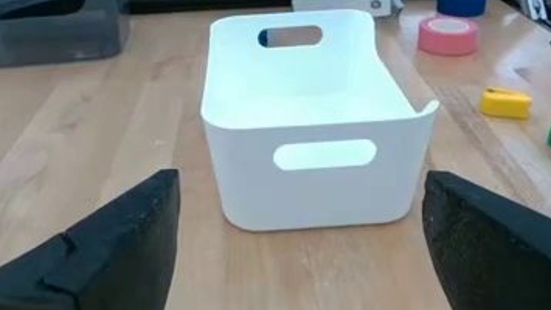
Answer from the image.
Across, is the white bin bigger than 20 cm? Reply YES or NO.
NO
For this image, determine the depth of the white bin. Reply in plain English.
I'd say 27.4 cm.
